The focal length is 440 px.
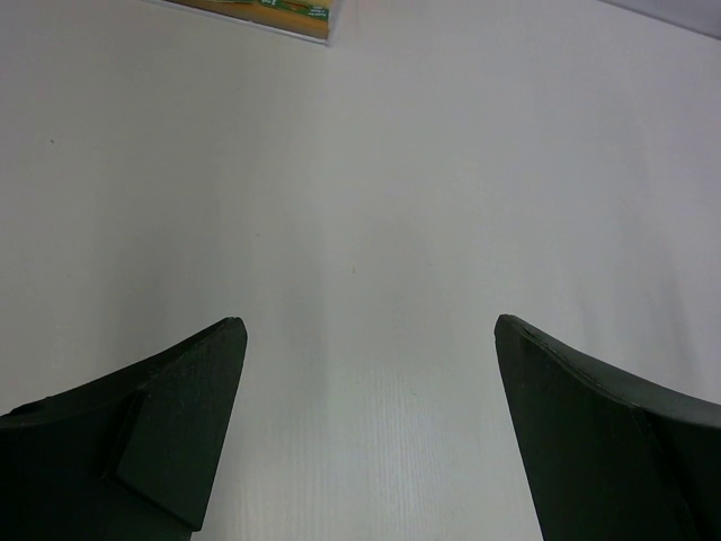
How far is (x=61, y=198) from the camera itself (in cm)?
31.9

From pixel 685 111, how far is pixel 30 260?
2.615 ft

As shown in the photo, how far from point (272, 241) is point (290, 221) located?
0.080 feet

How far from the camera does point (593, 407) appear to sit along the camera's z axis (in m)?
0.084

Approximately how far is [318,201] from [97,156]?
17.5 cm

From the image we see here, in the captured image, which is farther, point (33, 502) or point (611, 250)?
point (611, 250)

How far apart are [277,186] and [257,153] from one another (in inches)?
1.34

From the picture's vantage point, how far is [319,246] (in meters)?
0.378

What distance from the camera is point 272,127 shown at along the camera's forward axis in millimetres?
393

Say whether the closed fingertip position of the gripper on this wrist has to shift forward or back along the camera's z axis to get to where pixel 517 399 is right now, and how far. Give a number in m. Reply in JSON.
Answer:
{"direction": "back", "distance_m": 0.021}

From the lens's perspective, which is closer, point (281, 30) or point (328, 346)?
point (328, 346)

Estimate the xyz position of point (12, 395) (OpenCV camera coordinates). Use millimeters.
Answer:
(-227, 79, 279)

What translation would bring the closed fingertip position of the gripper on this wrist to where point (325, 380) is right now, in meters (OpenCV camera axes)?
(-0.034, 0.067, 0.200)

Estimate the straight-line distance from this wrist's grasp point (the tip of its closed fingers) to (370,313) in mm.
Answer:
228

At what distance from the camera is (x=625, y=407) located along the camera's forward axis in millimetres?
74

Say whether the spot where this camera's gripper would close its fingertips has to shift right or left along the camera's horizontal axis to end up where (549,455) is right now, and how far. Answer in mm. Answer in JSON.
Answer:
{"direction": "right", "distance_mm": 43}

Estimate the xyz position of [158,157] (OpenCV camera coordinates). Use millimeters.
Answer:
(-167, -92, 351)

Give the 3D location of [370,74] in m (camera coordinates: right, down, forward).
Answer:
(0.004, -0.200, 0.447)

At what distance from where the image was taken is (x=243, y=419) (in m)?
0.321

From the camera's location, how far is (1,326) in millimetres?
286

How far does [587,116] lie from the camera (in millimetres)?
546

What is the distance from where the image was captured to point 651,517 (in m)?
0.069

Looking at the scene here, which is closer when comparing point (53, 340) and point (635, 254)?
point (53, 340)

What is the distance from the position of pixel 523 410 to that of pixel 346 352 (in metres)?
0.247

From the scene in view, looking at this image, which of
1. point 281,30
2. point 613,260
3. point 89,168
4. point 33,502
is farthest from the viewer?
point 613,260

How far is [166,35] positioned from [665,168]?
1.982ft

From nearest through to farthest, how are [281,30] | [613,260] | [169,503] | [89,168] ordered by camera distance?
1. [169,503]
2. [89,168]
3. [281,30]
4. [613,260]
